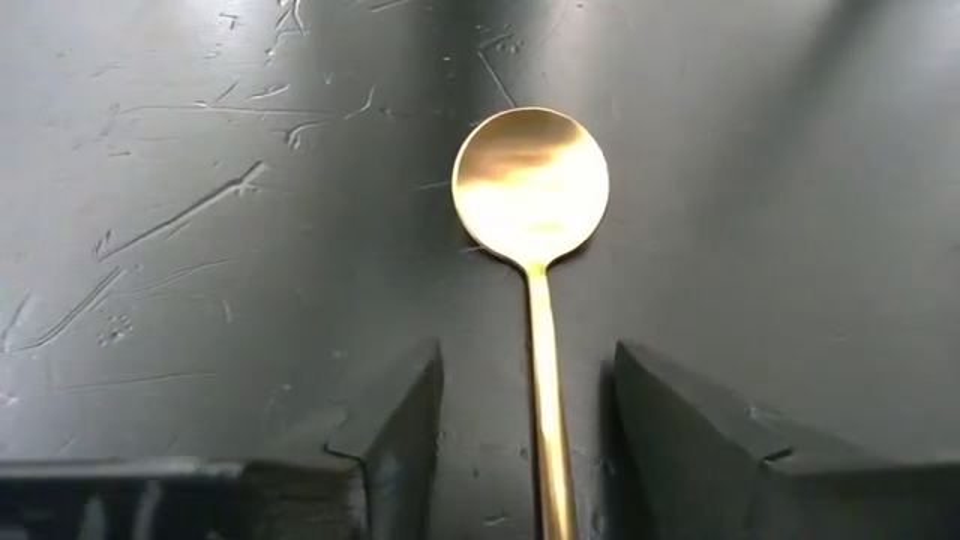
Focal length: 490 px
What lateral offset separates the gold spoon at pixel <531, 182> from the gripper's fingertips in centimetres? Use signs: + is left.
-0.2
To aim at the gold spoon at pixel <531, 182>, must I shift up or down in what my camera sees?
up
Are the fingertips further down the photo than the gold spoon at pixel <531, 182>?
yes
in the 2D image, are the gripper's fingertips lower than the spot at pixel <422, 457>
no
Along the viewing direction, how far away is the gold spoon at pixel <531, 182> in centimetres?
12.4
